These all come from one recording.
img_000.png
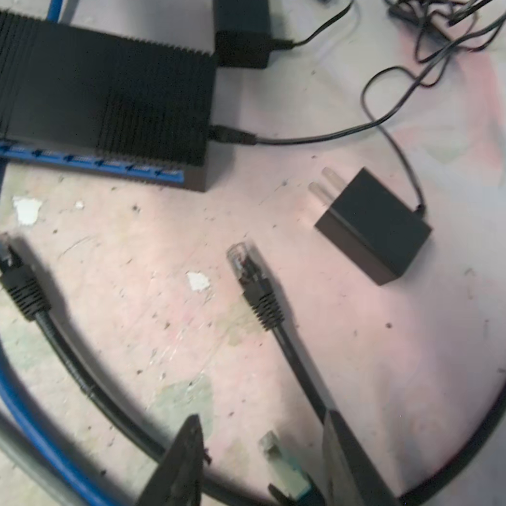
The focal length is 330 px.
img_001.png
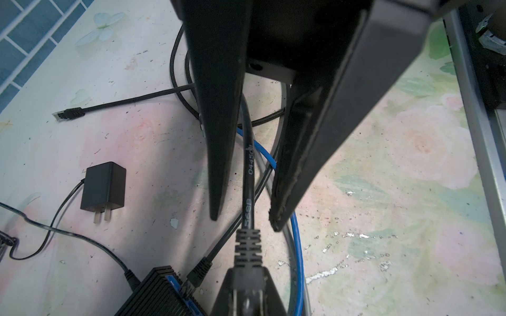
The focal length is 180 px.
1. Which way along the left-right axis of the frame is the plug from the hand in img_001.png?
left
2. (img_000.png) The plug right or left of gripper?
right
